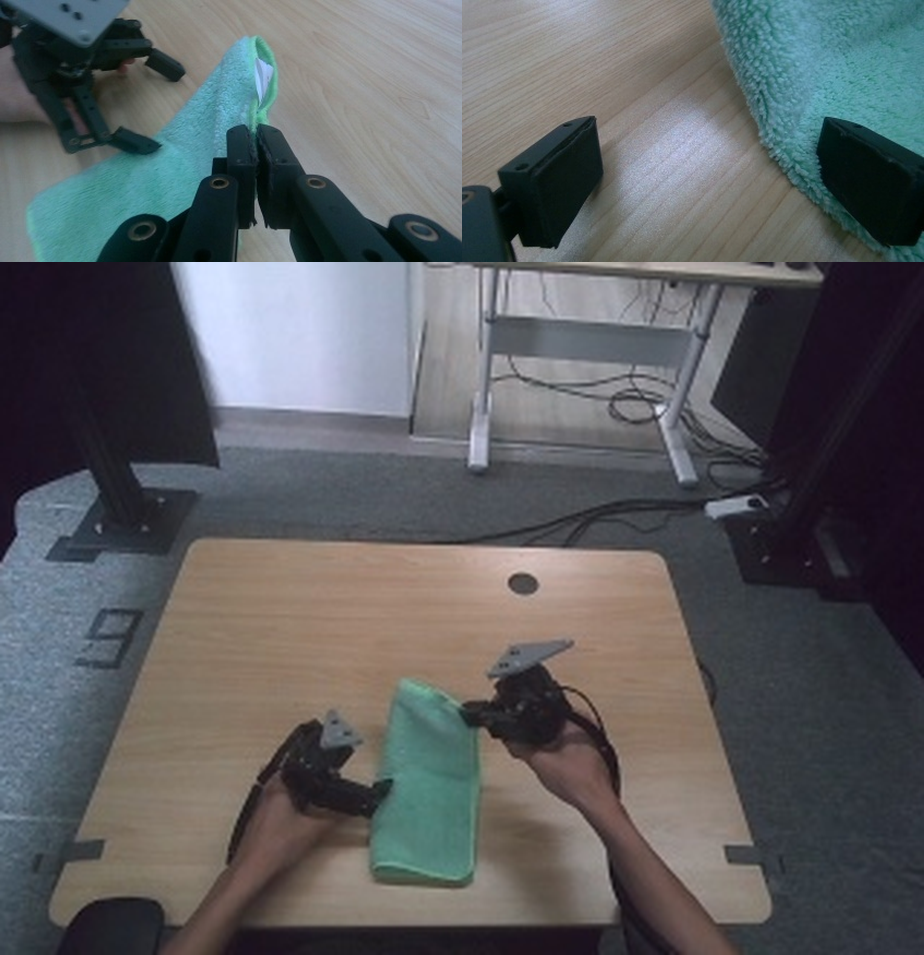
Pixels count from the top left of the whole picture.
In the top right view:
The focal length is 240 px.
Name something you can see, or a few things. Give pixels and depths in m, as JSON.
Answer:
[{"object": "towel", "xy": [844, 65], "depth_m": 0.105}]

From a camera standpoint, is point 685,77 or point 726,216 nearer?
point 726,216

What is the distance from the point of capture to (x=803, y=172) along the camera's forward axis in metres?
0.085

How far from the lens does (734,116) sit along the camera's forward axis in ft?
0.355

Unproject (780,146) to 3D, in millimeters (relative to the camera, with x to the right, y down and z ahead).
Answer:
(33, 6, 88)

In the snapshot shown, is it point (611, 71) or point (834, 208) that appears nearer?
point (834, 208)

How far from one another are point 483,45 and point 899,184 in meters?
0.183

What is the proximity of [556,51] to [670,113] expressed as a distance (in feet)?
0.232

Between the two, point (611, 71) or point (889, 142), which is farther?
point (611, 71)

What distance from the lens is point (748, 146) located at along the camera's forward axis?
0.103 m

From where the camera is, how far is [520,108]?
0.108m

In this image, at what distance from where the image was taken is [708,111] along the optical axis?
0.109 m

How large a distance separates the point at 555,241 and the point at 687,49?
0.100 metres

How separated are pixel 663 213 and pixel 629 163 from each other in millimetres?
25

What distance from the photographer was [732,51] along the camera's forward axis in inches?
3.62

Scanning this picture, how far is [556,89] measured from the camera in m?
0.112

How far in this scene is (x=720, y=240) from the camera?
87 millimetres

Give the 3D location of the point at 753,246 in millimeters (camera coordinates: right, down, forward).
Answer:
(22, 42, 87)
